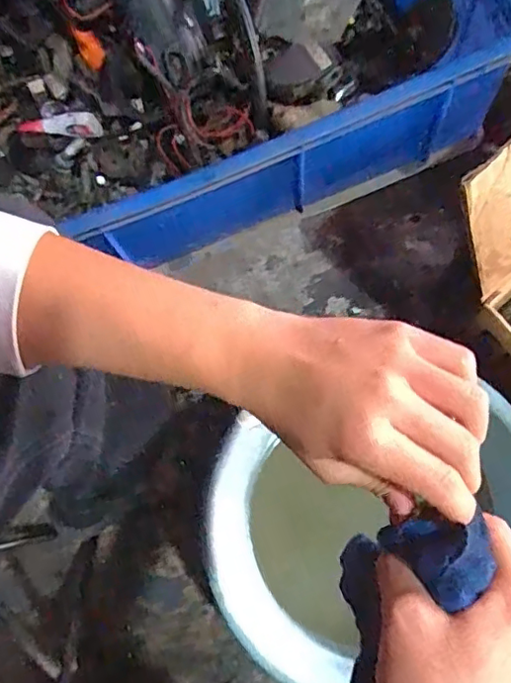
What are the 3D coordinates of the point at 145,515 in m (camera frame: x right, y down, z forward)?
(-0.149, 0.239, 0.789)

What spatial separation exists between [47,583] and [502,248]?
69.3 centimetres

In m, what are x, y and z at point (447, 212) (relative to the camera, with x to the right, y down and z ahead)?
(0.291, -0.194, 0.862)

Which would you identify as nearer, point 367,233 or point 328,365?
point 328,365

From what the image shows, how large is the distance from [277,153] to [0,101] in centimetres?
36.8

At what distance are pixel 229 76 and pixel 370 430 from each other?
459mm

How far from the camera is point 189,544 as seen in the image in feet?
2.579

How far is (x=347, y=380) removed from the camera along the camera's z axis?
26.4 cm

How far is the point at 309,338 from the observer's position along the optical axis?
293 millimetres

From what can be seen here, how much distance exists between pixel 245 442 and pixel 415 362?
41.9 cm

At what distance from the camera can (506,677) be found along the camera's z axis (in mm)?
227

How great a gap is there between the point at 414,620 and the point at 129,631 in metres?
0.624

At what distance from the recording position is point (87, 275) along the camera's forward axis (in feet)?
1.007

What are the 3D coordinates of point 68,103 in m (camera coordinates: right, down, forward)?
(-0.204, -0.260, 0.670)

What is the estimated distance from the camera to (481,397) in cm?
26.0

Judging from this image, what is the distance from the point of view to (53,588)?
0.756 metres

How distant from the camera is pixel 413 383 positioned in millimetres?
263

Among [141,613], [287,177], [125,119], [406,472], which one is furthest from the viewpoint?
[141,613]

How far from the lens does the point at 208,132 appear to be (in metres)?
0.616

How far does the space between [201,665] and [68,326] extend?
622 millimetres

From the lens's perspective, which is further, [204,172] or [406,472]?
[204,172]

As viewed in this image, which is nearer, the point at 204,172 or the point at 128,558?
the point at 204,172

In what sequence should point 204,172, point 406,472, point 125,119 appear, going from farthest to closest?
point 125,119 → point 204,172 → point 406,472
